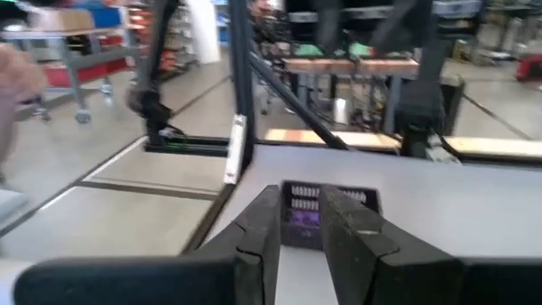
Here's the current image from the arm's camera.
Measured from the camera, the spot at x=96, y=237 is 158 centimetres away.
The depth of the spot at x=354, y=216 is 8 centimetres.
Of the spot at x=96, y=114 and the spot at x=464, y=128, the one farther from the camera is the spot at x=96, y=114.
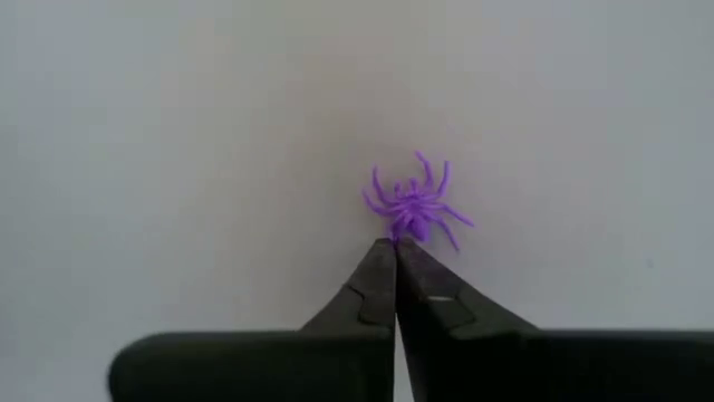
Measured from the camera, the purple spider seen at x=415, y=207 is 11 centimetres away.
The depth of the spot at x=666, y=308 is 11 centimetres.
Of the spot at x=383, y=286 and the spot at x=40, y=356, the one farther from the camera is the spot at x=40, y=356.
